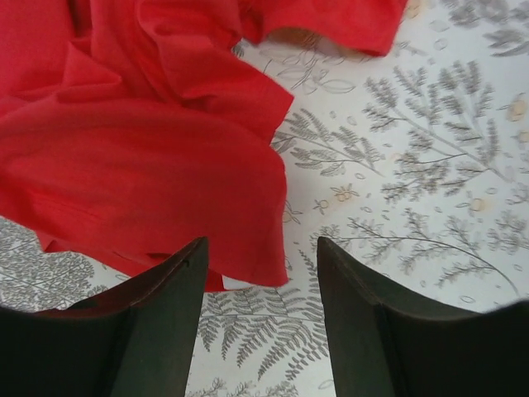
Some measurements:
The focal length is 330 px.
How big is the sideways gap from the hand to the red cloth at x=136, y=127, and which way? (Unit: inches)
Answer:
2.4in to the left.
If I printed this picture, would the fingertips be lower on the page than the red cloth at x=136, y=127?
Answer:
Yes.
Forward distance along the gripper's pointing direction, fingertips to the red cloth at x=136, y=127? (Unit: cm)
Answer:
4.8cm.
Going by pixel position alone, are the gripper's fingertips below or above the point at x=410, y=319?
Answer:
Above.
